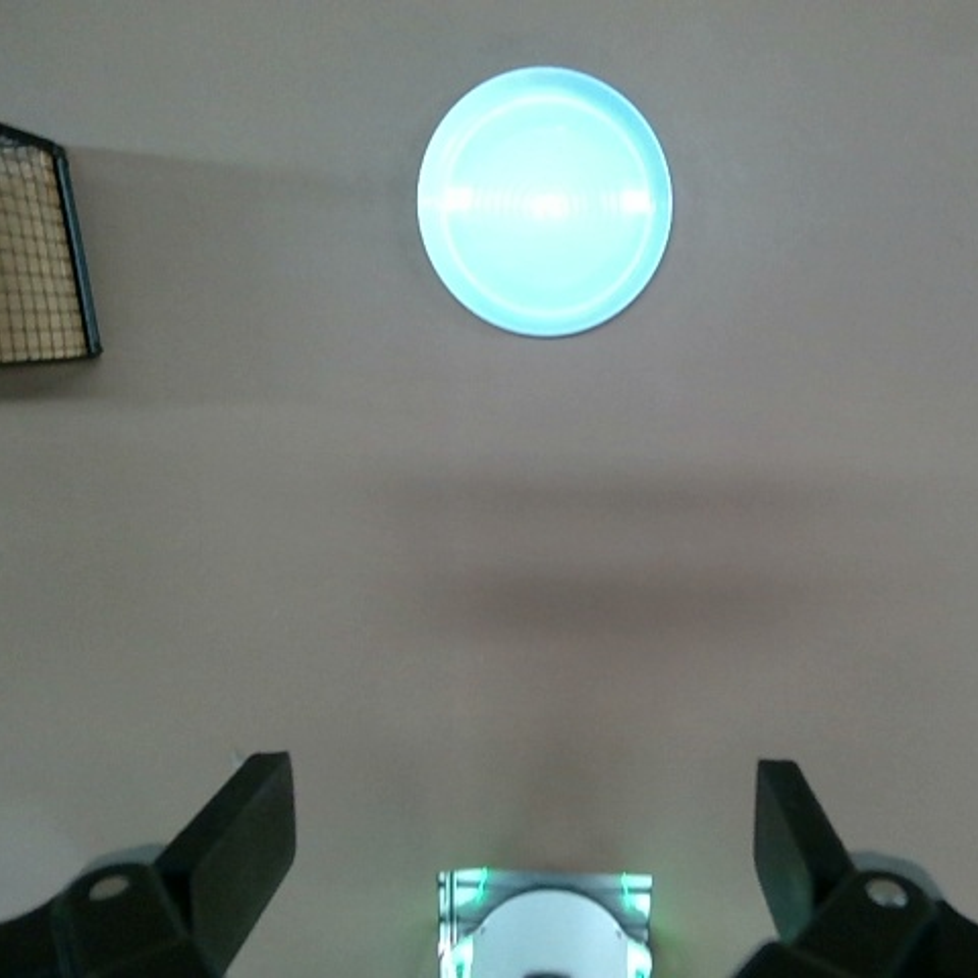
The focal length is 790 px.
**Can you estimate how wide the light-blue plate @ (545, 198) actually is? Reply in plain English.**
Edge to edge, the light-blue plate @ (545, 198) spans 18.4 cm.

